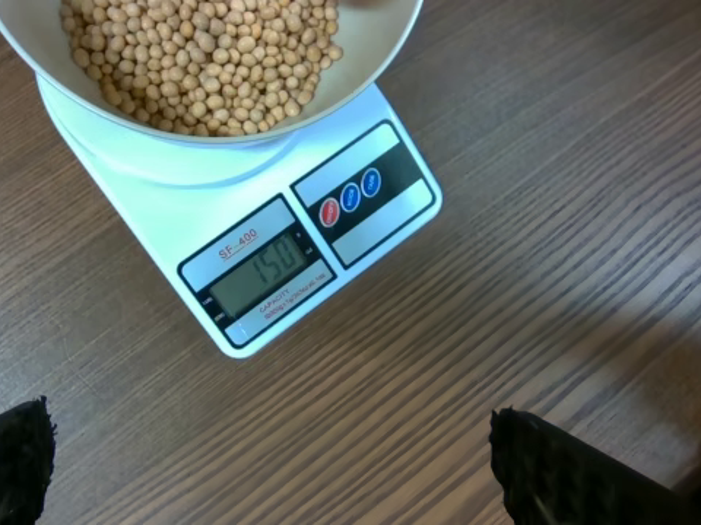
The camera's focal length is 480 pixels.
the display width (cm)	1.9
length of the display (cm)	5.1
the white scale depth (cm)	25.3
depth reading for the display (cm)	25.3
